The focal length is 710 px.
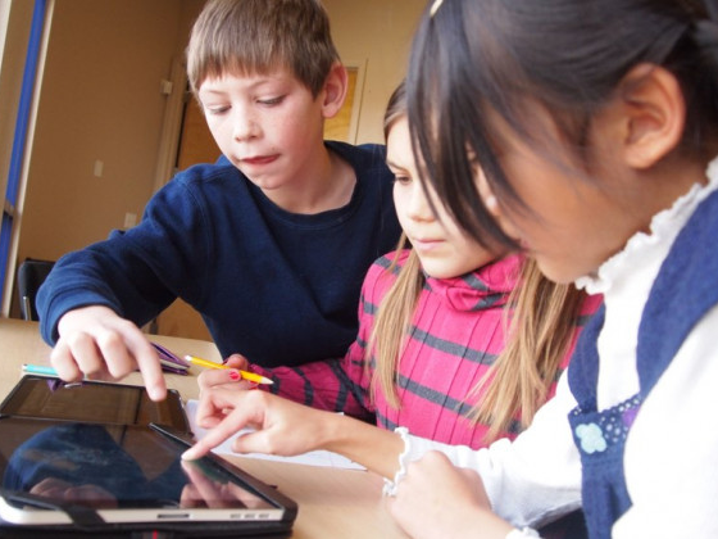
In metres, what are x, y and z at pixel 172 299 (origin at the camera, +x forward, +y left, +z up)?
(1.21, 0.32, -0.05)

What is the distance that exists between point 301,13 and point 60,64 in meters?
2.46

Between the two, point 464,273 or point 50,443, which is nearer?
point 50,443

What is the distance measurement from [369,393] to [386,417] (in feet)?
0.29

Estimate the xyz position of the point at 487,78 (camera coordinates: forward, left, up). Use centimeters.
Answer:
(45, -8, 12)

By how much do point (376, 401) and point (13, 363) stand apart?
1.84ft

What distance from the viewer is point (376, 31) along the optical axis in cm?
417

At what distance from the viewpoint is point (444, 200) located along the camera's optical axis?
50cm

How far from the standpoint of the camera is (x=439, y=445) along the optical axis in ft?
2.43

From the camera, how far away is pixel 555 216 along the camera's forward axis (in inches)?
18.0

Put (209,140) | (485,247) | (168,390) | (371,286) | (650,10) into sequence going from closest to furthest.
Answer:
1. (650,10)
2. (485,247)
3. (168,390)
4. (371,286)
5. (209,140)

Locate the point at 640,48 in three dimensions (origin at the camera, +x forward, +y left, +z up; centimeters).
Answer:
(43, -17, 13)

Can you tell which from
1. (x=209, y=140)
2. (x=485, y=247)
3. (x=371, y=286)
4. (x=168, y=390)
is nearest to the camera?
(x=485, y=247)

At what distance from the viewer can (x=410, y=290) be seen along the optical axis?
1.07 meters

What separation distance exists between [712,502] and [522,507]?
328 millimetres

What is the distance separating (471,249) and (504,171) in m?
0.51

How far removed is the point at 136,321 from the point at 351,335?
37cm

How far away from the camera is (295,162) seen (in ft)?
3.75

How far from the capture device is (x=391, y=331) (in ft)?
3.47

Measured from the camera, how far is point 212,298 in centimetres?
124

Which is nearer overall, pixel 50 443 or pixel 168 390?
pixel 50 443

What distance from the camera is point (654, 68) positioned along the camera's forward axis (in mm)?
422
